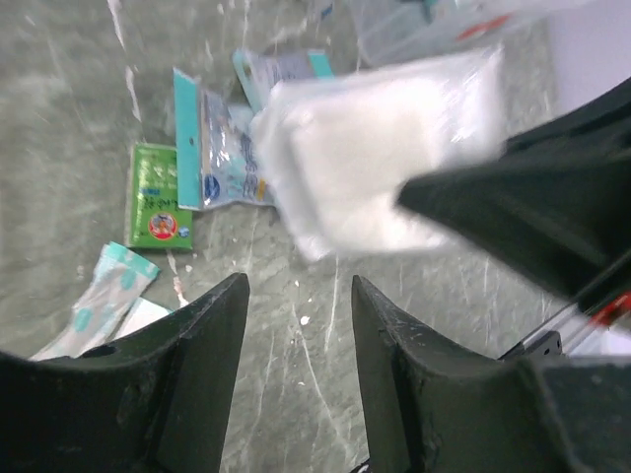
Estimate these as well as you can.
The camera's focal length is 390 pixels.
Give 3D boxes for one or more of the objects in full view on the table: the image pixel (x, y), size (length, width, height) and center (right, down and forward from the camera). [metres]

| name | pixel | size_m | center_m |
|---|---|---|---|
| clear blue plastic pouch | [217, 166] | [0.077, 0.066, 0.023] | [-0.058, -0.055, 0.246] |

